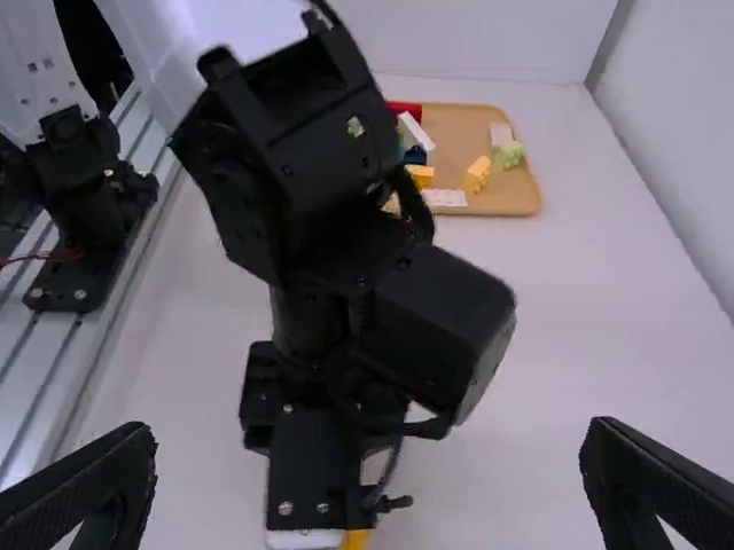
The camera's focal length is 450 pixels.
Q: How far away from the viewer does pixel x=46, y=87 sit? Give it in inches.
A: Close to 12.5in.
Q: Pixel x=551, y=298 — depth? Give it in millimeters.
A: Around 512mm.
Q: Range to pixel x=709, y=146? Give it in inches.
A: 22.8in.
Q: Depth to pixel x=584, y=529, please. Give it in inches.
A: 14.2in or so.
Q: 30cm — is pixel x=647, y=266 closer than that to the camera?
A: No.
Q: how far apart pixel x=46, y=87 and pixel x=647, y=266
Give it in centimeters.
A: roughly 63.3cm
